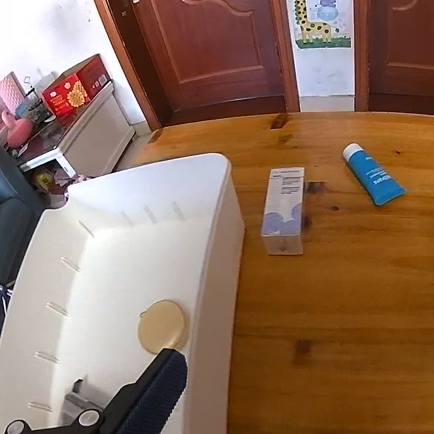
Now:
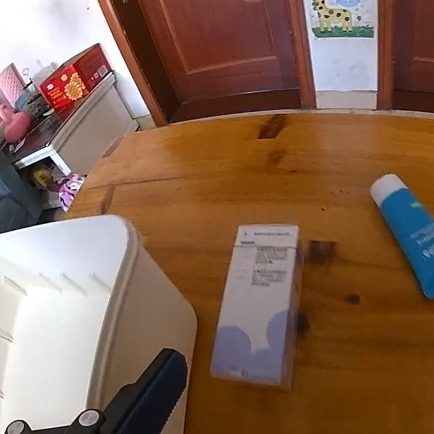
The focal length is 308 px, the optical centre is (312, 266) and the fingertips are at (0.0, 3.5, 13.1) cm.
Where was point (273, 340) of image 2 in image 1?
[295, 216]
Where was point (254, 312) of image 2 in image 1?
[284, 204]
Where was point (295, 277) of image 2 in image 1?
[303, 192]
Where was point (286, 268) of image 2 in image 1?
[299, 185]
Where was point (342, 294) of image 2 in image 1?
[328, 206]
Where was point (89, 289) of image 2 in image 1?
[162, 219]
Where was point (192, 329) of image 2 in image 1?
[242, 227]
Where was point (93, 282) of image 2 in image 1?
[172, 210]
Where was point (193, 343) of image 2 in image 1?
[243, 236]
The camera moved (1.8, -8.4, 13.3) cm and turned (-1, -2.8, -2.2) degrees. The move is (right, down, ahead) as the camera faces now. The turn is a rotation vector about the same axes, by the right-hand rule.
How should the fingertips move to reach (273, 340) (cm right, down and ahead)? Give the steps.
Match in image 1: (295, 216)
Lens distortion: small
With the camera's turn undone = (295, 216) rotated by (1, 2.8, 2.2) degrees = (312, 210)
Parallax in y = 210 - 340 = -130 px
Pixels from centre = 210 - 266 = -56 px
Depth = (focal length * move down - pixels from centre * move ahead) / parallax = (308 * (-8.4) - (-56) * 13.3) / (-130) = (-2587.2 - (-744.8)) / (-130) = -1842.4 / (-130) = 14.2 cm
Right of the camera = (x - centre x) * depth / focal length = (273 - 312) * 14.2 / 308 = -1.8 cm
Down from the camera = (y - centre y) * depth / focal length = (340 - 266) * 14.2 / 308 = 3.4 cm
Offset = (right, down, depth) - fingertips = (-1.8, 3.4, 14.2) - (0.0, 3.5, 13.1) = (-1.8, -0.1, 1.1) cm
Between the fingers? maybe
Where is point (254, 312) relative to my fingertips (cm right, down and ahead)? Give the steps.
Match in image 1: (284, 204)
Lens distortion: small
With the camera's turn undone = (284, 204) rotated by (1, 2.8, 2.2) degrees = (302, 198)
Parallax in y = 198 - 312 = -114 px
Pixels from centre = 198 - 266 = -68 px
Depth = (focal length * move down - pixels from centre * move ahead) / parallax = (308 * (-8.4) - (-68) * 13.3) / (-114) = (-2587.2 - (-904.4)) / (-114) = -1682.8 / (-114) = 14.8 cm
Right of the camera = (x - centre x) * depth / focal length = (254 - 312) * 14.8 / 308 = -2.8 cm
Down from the camera = (y - centre y) * depth / focal length = (312 - 266) * 14.8 / 308 = 2.2 cm
Offset = (right, down, depth) - fingertips = (-2.8, 2.2, 14.8) - (0.0, 3.5, 13.1) = (-2.8, -1.3, 1.7) cm
Between the fingers? no
